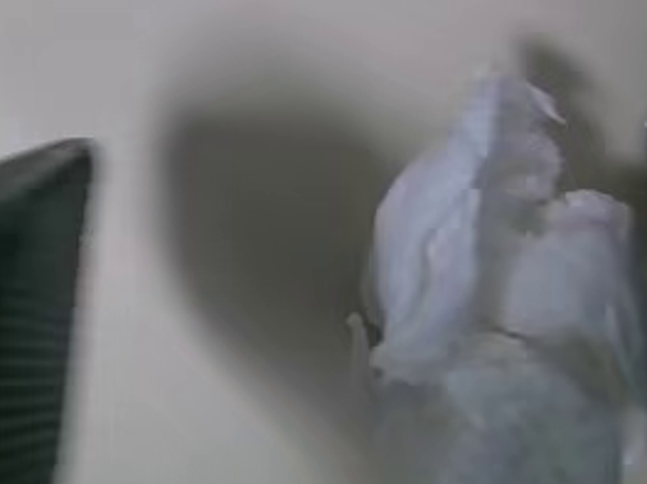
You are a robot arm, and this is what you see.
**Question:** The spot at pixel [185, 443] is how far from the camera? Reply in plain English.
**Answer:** From where the picture was taken, the spot at pixel [185, 443] is about 11.3 centimetres away.

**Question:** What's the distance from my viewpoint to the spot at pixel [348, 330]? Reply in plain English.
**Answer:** Seen from the camera, the spot at pixel [348, 330] lies at a depth of 11.0 centimetres.

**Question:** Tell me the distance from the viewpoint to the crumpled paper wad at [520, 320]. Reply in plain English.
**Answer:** Along the camera's viewing axis, the crumpled paper wad at [520, 320] is 9.9 centimetres out.

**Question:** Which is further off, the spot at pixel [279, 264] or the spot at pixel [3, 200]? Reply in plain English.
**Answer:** Of the pair the spot at pixel [279, 264] and the spot at pixel [3, 200], the one farther out is the spot at pixel [279, 264].

